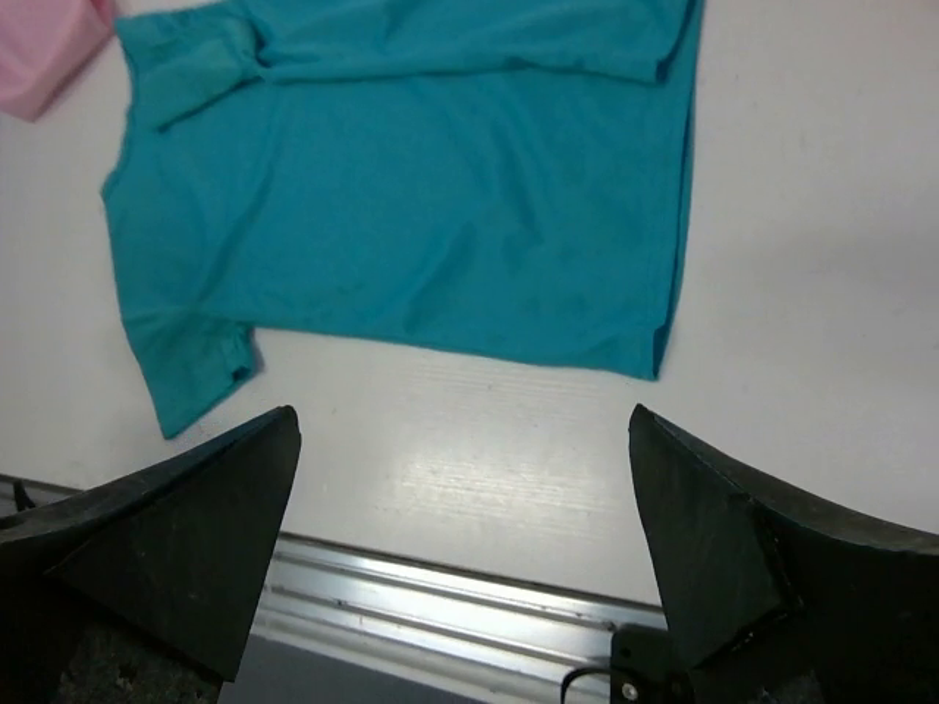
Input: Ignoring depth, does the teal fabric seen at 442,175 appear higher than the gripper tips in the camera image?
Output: yes
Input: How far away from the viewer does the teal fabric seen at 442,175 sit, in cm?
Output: 44.7
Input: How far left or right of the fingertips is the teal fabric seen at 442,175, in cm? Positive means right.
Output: -2.8
